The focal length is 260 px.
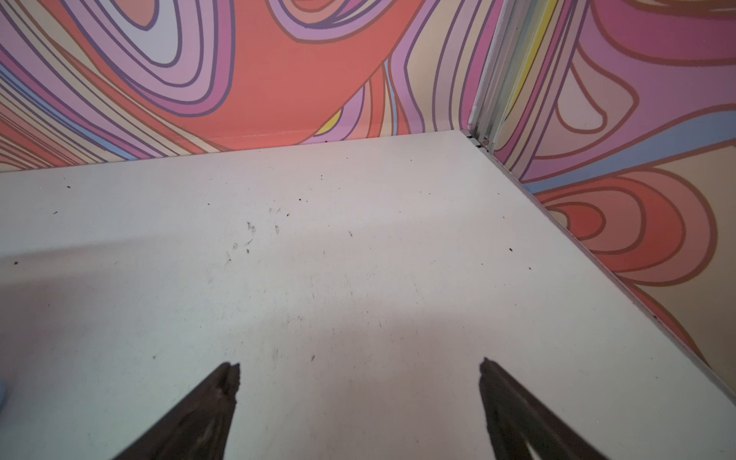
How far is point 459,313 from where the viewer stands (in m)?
0.195

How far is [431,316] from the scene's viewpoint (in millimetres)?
193

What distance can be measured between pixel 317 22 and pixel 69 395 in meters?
0.401

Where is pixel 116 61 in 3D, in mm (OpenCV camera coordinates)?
(-291, -194, 316)

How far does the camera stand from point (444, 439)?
0.143 m

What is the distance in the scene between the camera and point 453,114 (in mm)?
426

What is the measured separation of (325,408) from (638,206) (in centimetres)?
32.7

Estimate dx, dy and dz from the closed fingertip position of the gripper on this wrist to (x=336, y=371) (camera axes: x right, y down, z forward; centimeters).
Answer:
(-1.0, 3.7, 7.3)

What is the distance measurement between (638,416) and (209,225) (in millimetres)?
351

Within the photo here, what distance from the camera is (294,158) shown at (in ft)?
1.151

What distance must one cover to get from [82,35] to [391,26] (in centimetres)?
36.8

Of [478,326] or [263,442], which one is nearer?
[263,442]

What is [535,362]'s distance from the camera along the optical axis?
170 mm

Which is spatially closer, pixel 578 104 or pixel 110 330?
pixel 110 330

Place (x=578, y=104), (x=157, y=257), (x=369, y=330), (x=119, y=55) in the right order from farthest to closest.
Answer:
(x=119, y=55) > (x=578, y=104) > (x=157, y=257) > (x=369, y=330)

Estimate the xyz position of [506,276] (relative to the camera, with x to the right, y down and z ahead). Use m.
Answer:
(0.130, 0.037, 0.217)

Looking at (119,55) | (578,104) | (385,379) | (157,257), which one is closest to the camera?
(385,379)

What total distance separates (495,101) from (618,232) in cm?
23.6

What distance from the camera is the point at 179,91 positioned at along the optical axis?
34.6cm

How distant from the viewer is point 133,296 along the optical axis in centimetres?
20.7

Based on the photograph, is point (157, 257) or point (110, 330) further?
point (157, 257)

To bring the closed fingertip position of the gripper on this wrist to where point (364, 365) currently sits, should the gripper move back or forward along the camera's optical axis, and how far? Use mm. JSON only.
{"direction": "forward", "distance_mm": 75}

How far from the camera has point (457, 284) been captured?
0.212m

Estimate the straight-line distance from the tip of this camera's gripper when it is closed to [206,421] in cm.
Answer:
4.6

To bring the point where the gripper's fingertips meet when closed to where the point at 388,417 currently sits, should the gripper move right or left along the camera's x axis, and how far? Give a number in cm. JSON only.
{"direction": "right", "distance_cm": 2.2}

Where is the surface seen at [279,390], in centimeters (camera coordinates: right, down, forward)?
(-4.6, 9.4, 16.1)

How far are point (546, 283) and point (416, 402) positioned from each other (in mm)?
146
